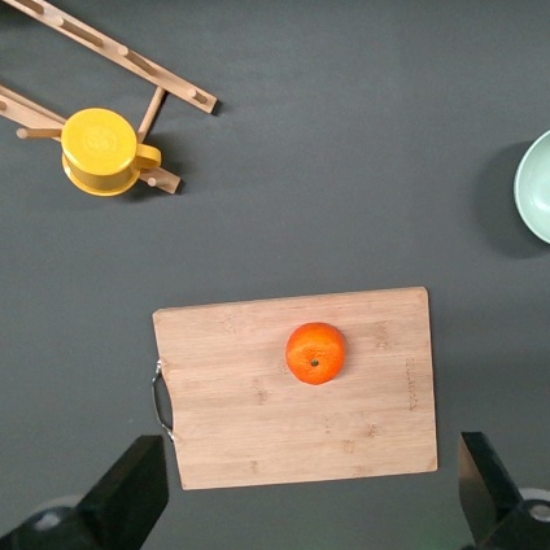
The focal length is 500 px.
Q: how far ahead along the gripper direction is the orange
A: 0.394 m.
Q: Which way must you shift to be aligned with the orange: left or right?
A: Left.
